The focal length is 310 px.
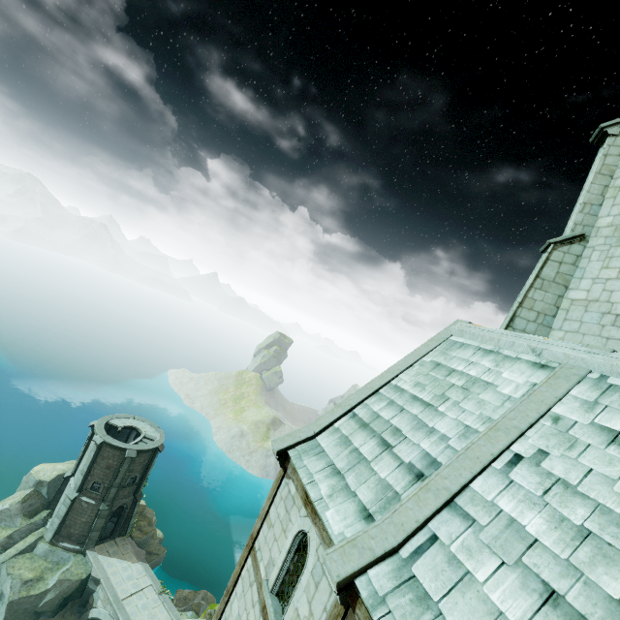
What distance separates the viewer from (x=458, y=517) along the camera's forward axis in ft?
18.0

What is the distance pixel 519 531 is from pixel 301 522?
4.72m

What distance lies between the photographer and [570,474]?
17.4 feet

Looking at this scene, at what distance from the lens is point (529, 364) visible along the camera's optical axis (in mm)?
7812

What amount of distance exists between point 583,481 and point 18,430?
8053 centimetres

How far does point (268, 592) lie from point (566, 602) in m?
6.34

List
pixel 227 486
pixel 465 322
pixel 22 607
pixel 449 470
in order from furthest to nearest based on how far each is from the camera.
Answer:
pixel 227 486 → pixel 22 607 → pixel 465 322 → pixel 449 470

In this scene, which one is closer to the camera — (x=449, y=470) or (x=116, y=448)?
(x=449, y=470)

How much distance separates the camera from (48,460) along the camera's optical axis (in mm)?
54125

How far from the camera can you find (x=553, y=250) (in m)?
10.2

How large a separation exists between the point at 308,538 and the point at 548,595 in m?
4.59

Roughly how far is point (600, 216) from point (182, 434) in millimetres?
82027

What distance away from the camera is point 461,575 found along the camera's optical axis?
4.75 m

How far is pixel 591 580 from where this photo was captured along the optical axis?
13.4ft

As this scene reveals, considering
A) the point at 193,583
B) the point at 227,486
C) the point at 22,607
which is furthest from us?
the point at 227,486

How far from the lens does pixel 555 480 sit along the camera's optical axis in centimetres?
530

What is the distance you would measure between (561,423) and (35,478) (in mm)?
44650

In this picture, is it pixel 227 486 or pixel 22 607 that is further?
pixel 227 486

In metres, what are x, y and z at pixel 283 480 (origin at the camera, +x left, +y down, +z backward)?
(0.78, 5.00, -9.12)

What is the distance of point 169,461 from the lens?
6331 centimetres

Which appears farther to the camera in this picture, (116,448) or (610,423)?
(116,448)

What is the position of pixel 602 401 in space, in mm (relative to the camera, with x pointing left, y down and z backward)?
(-5775, 1810, -6129)

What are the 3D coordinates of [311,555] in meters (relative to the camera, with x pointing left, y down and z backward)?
(-0.03, 5.40, -6.81)
